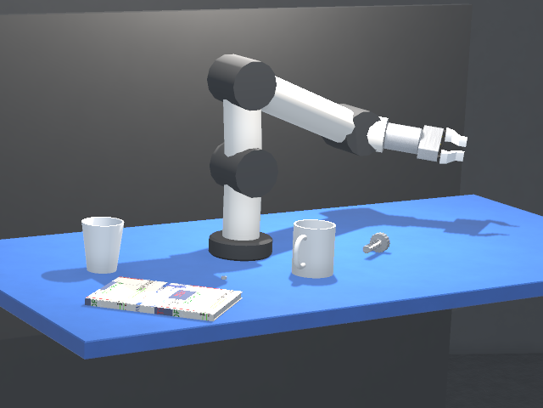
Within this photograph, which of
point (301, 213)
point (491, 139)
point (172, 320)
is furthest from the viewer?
point (491, 139)

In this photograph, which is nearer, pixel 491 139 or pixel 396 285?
pixel 396 285

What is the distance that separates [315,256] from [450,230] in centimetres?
52.8

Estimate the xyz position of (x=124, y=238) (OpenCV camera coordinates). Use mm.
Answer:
(-291, 68, 3445)

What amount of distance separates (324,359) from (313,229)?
830mm

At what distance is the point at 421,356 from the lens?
161.87 inches

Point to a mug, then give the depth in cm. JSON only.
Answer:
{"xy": [313, 248], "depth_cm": 319.6}

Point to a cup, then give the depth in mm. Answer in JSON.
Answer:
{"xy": [102, 243], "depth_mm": 3154}

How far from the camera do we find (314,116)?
344.3cm

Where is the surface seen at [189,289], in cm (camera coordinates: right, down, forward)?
(-14.3, 14.9, 304.7)

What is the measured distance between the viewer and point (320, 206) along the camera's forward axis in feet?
12.68

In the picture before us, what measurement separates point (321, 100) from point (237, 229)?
33.7 cm

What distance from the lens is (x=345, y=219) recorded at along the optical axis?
12.120ft

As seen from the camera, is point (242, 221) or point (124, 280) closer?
point (124, 280)

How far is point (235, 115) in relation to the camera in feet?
10.72

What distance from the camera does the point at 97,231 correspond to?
3.15 meters

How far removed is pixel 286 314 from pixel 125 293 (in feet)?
0.92

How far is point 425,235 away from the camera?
358.0 cm

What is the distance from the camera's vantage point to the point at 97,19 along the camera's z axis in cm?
348.0
